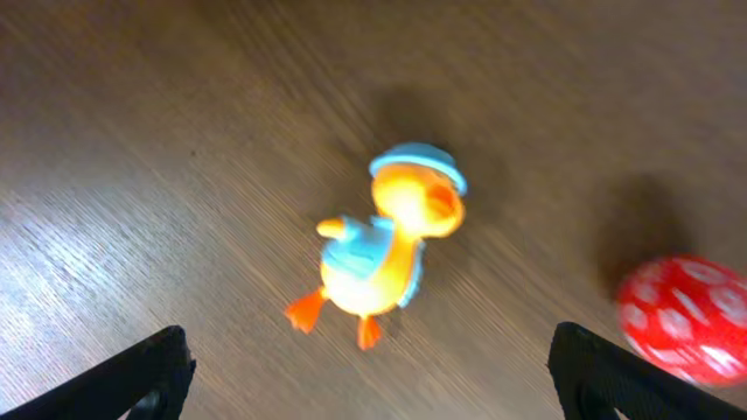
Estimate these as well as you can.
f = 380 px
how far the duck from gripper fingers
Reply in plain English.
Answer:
The fingertips are 0.108 m from the duck.
